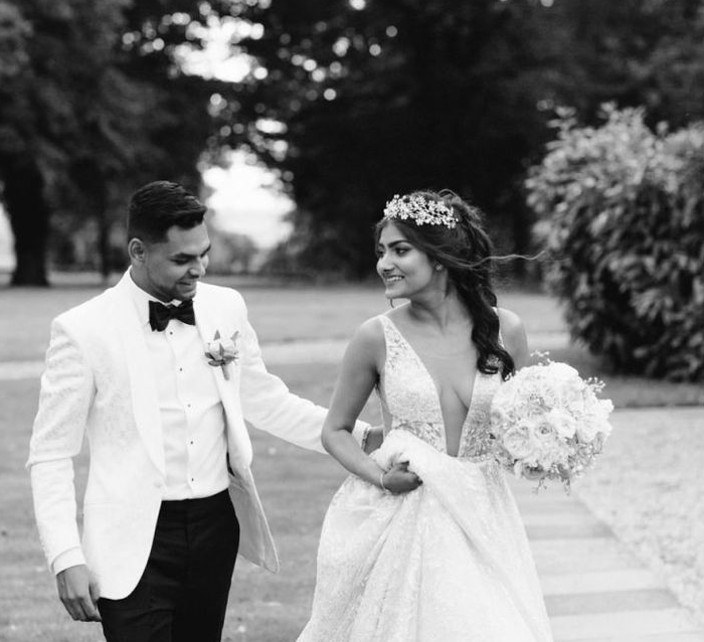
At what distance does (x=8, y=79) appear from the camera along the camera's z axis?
1363 inches

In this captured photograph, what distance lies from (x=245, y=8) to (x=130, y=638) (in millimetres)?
43182

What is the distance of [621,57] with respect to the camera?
147 feet

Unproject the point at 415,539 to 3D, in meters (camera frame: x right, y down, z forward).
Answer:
(0.20, 0.67, 3.64)

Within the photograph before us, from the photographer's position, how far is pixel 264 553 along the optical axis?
3836 mm

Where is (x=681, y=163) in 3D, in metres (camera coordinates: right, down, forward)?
(3.70, -1.77, 13.46)

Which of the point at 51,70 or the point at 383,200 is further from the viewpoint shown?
the point at 383,200

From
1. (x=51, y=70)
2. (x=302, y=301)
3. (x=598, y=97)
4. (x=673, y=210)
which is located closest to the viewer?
(x=673, y=210)

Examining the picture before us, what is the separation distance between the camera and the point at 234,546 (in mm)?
3762

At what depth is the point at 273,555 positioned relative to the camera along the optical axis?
12.6ft

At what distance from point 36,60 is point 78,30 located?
1591 millimetres

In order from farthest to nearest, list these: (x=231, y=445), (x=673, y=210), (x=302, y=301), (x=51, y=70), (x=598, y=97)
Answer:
(x=598, y=97), (x=51, y=70), (x=302, y=301), (x=673, y=210), (x=231, y=445)

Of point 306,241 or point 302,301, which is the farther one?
point 306,241

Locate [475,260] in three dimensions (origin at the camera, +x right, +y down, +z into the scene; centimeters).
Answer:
(40, -20, 384)

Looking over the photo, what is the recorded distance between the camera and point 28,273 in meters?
41.1

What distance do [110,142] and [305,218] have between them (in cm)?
2246

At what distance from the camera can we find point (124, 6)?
37.4 metres

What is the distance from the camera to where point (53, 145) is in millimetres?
36493

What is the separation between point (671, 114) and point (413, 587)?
4060cm

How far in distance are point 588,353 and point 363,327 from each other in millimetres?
12038

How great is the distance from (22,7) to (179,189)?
33.4 m

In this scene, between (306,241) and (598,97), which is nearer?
(598,97)

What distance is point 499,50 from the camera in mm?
42144
